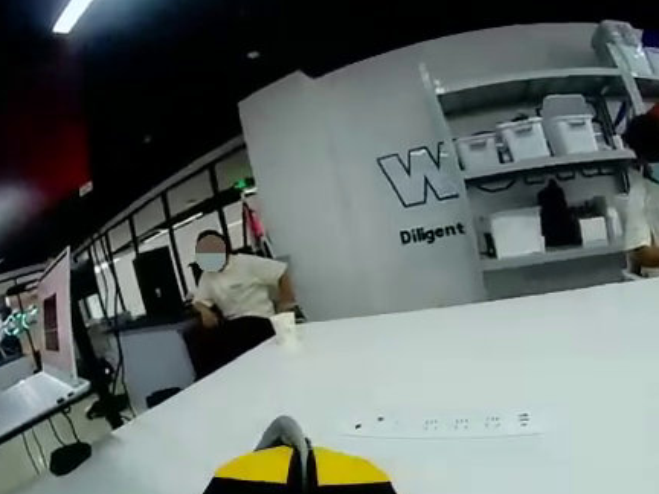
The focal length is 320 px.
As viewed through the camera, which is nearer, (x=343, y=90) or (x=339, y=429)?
(x=339, y=429)

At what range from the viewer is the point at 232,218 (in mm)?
3733

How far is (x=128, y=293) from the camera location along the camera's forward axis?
448.3 cm

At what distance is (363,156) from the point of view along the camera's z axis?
2.589 m

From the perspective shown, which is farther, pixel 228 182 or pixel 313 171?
pixel 228 182

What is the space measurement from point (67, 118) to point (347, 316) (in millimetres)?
2474

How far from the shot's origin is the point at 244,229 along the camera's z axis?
2.725 m

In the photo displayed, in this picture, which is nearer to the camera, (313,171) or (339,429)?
(339,429)

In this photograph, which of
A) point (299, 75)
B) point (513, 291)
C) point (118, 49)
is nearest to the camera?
point (118, 49)

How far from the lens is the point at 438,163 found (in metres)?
2.397

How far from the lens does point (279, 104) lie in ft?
8.664

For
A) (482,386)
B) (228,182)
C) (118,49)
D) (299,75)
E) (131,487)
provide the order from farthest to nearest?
1. (228,182)
2. (299,75)
3. (118,49)
4. (482,386)
5. (131,487)

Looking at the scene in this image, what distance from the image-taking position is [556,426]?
266 millimetres

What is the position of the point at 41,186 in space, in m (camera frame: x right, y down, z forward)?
(-0.445, -0.122, 0.354)

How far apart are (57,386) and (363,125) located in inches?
103.60

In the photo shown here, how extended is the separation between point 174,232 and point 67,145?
4177mm

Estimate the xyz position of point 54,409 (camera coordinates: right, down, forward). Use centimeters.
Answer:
(-43.8, 24.2, 32.2)

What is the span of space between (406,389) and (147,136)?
3384 millimetres

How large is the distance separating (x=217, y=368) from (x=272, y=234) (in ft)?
4.186

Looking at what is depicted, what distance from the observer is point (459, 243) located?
94.28 inches

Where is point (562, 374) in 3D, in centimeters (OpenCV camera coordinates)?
(36.1, 17.0, 36.7)

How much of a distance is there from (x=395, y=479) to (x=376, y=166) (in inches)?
97.81

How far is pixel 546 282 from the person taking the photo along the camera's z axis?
2.020 metres
